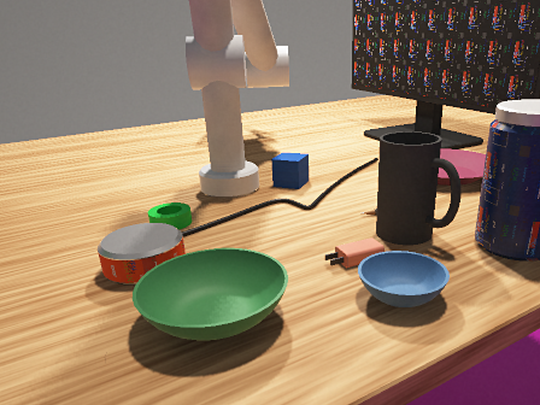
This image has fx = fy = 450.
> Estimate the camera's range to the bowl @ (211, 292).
43 cm
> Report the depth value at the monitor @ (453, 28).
84 cm
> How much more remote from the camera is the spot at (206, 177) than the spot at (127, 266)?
24 cm
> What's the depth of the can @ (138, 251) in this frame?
45 cm
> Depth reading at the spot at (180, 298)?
42 cm
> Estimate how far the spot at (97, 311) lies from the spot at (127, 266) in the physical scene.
5 cm
